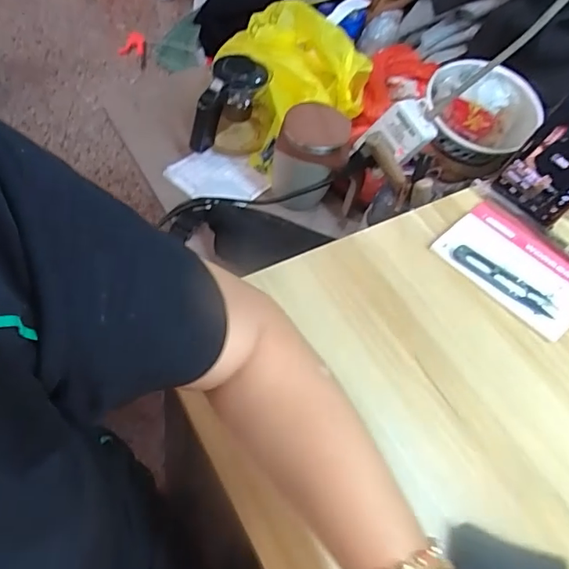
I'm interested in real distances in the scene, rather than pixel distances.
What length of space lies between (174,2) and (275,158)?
4.801 ft

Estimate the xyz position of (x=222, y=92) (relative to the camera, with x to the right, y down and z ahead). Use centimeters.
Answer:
(-9.1, -27.3, 72.6)

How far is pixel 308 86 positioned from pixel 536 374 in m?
0.476

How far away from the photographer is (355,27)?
0.925 m

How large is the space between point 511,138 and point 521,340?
33.3 cm

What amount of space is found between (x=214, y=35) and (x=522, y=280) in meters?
0.990

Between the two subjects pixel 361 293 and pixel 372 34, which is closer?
pixel 361 293

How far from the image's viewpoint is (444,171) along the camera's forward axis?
0.742 meters

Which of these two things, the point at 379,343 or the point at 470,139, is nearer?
the point at 379,343

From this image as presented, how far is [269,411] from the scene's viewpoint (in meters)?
0.298

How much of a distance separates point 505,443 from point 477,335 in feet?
0.316

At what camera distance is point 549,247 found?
0.551 metres

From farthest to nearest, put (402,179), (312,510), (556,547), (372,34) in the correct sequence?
(372,34) → (402,179) → (556,547) → (312,510)

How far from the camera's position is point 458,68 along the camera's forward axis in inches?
28.72

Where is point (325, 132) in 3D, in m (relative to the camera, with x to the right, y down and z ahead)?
(0.052, -0.209, 0.720)

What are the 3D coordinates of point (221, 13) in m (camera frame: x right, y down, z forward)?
(-0.150, -0.619, 1.163)

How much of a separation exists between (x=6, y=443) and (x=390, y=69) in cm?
85.3

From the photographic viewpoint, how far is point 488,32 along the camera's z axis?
822 millimetres

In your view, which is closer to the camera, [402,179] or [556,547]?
[556,547]

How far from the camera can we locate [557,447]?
451 mm

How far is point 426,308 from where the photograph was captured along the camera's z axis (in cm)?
50.1

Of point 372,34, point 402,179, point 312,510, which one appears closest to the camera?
point 312,510

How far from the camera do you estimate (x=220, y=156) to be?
79.6 centimetres
